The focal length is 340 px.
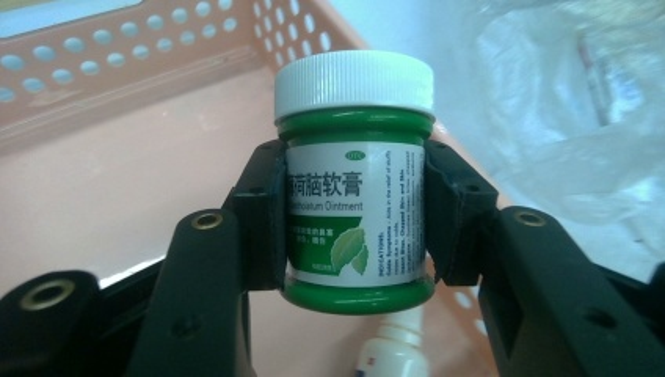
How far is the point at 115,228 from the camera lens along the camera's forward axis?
0.183 meters

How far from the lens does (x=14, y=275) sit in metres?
0.167

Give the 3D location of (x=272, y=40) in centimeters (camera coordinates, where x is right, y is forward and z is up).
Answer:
(-3.9, 21.8, 9.6)

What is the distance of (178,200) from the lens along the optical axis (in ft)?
0.634

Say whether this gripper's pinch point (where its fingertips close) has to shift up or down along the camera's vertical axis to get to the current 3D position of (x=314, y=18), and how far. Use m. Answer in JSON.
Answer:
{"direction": "up", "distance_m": 0.079}

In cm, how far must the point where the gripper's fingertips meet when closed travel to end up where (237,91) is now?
15.4

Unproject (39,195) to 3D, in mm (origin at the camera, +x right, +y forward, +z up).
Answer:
(-161, 186, -4)

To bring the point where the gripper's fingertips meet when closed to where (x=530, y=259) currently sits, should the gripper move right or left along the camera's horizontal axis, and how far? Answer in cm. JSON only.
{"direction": "right", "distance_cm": 3.1}

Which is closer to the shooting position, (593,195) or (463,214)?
(463,214)

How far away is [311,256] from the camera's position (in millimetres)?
89

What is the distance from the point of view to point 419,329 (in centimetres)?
15.4

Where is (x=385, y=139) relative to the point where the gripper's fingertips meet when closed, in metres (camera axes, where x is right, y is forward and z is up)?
(0.009, -0.021, 0.008)

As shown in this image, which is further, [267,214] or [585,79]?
[585,79]

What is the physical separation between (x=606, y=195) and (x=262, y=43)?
0.254 m

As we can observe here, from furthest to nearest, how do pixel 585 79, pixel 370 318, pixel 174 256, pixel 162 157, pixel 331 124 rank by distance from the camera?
pixel 585 79 → pixel 162 157 → pixel 370 318 → pixel 331 124 → pixel 174 256

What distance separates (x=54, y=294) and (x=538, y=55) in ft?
1.071

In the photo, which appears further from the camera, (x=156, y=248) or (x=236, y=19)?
(x=236, y=19)

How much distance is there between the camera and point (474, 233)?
77 mm

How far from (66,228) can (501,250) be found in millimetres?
208

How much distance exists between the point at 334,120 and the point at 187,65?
0.622 ft

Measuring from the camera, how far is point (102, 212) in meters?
0.186

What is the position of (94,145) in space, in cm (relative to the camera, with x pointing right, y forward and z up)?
(-14.2, 20.2, 2.6)

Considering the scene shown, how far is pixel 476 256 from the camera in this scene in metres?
0.079

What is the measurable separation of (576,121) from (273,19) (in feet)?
0.745

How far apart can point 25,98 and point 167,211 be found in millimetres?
106

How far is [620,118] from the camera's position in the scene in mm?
254

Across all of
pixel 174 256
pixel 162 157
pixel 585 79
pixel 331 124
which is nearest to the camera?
pixel 174 256
